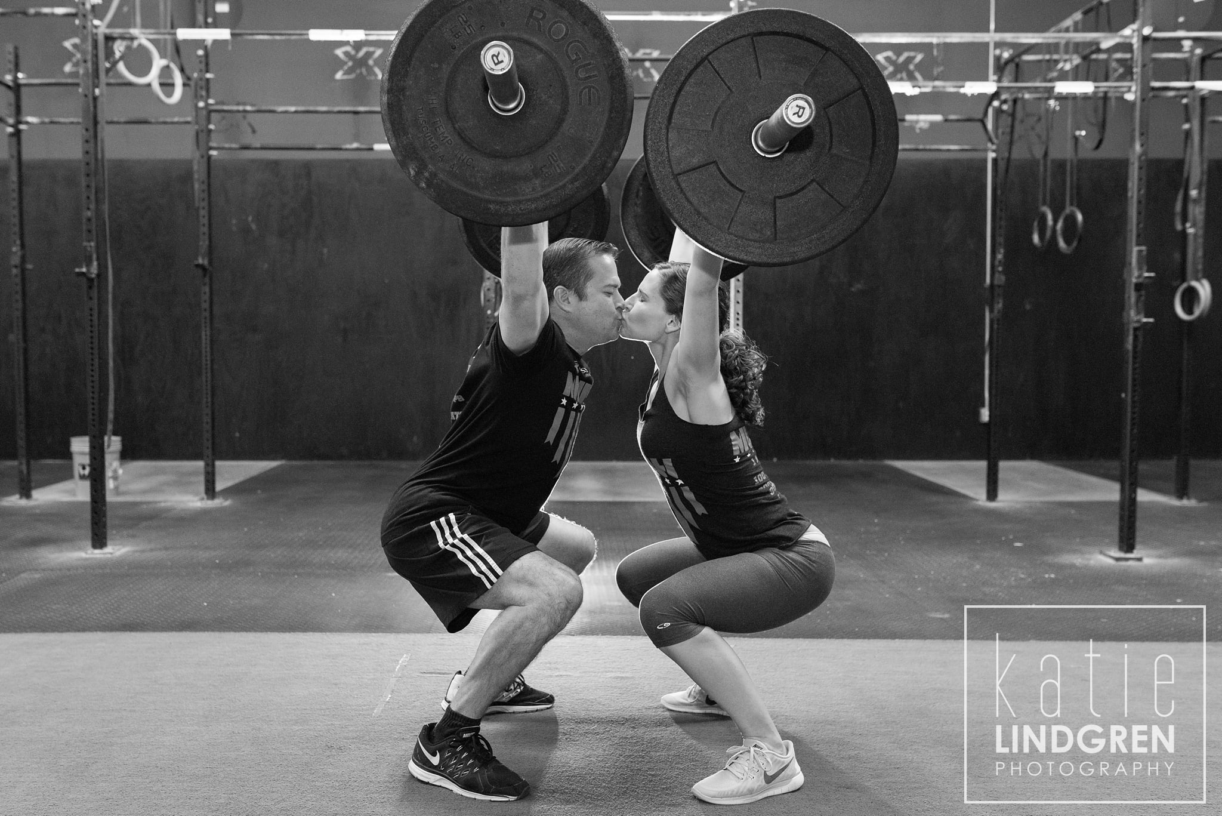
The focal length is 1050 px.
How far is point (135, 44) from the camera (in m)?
5.30
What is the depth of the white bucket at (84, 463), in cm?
551.6
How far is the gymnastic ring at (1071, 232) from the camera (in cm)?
604.3
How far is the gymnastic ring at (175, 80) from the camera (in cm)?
538.3
